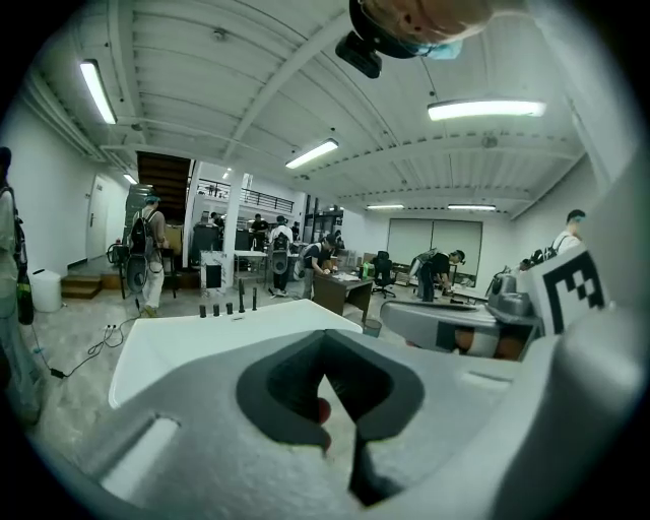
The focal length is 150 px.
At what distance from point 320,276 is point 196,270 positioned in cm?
280.3

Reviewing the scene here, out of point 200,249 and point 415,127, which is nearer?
point 415,127

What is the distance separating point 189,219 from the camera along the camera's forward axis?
256.3 cm

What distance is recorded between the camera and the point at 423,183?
300.5cm

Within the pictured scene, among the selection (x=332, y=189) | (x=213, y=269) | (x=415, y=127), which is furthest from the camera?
(x=332, y=189)

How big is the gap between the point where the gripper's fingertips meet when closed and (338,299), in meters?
1.636

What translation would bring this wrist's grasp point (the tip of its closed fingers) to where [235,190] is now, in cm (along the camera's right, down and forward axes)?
(-194.1, -151.1, 271.5)

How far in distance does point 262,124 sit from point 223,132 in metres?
0.756

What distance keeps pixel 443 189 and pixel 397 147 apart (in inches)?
79.34

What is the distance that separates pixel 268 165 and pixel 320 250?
247.2 cm

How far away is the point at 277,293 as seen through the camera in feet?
10.209

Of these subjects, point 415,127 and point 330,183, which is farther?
point 330,183

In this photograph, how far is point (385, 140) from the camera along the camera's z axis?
75.20 inches

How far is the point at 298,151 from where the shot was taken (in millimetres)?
2541

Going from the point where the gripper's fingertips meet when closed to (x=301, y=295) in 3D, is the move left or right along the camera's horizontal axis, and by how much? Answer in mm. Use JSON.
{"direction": "left", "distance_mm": 563}

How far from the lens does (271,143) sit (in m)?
2.295

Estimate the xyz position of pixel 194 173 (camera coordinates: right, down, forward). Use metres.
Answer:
(-2.906, -1.897, 2.499)

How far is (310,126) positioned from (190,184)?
2.805 m

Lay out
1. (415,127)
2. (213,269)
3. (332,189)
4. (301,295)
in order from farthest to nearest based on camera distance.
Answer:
(332,189) → (301,295) → (213,269) → (415,127)

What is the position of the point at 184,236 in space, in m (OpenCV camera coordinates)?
(-2.899, -0.463, 2.458)

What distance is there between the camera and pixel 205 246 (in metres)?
2.805

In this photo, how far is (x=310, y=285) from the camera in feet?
8.861

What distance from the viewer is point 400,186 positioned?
343.2 cm

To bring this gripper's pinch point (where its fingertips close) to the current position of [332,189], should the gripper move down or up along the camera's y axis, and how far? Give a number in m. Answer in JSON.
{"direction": "up", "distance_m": 2.170}

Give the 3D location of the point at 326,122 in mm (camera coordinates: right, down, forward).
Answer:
(9, -1905, 1716)

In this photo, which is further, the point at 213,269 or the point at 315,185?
the point at 315,185

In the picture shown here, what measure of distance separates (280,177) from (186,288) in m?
3.340
